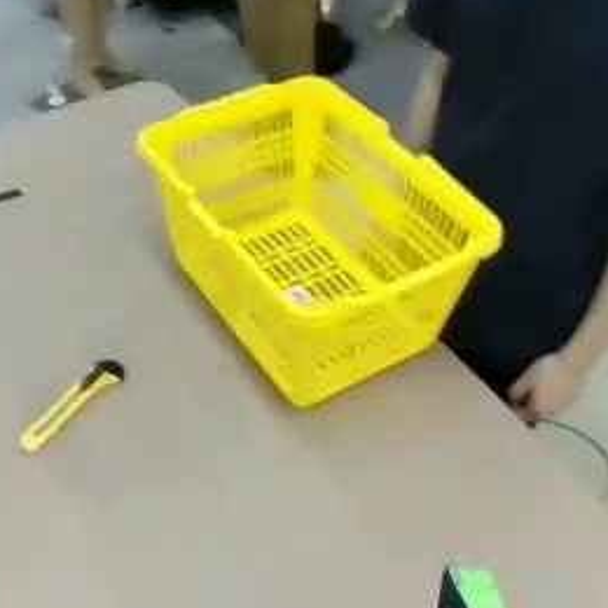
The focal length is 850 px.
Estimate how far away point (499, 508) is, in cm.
81.3
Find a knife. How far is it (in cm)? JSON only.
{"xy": [71, 405], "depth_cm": 90.7}
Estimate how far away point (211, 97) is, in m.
2.918
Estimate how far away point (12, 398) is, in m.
0.928
